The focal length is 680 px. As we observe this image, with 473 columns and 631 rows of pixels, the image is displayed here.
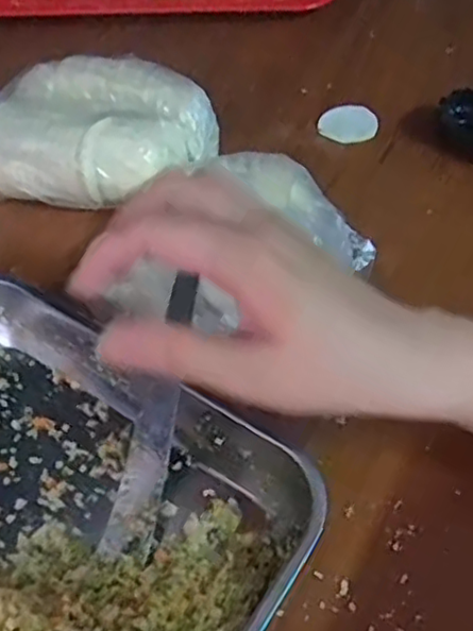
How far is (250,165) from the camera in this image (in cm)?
45.6

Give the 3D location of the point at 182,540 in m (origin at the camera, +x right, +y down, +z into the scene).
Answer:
(-0.027, 0.111, 0.341)

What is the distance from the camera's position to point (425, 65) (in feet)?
2.25

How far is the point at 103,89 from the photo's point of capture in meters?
0.50

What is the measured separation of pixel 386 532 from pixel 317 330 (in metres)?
0.14

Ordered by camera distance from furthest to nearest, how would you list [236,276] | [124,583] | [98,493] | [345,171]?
[345,171], [98,493], [124,583], [236,276]

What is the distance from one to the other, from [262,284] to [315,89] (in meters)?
0.37

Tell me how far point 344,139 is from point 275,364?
1.071 ft

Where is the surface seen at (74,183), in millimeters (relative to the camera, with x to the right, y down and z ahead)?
(-109, -90, 468)

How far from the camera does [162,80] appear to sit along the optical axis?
494 millimetres

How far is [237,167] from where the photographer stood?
45.5cm

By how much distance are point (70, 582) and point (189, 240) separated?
173mm

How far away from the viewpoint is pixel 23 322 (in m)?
0.42

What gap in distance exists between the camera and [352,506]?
35.3 cm

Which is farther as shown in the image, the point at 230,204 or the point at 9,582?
the point at 9,582

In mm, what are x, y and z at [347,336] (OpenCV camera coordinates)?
(44, 8, 268)

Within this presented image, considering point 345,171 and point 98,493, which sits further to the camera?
point 345,171

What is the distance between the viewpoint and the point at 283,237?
10.61 inches

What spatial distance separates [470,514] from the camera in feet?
1.14

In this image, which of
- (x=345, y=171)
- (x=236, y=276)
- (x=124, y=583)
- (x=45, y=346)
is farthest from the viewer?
(x=345, y=171)

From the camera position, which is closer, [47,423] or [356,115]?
[47,423]

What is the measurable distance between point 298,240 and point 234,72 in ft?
1.22

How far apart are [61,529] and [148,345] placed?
137 millimetres
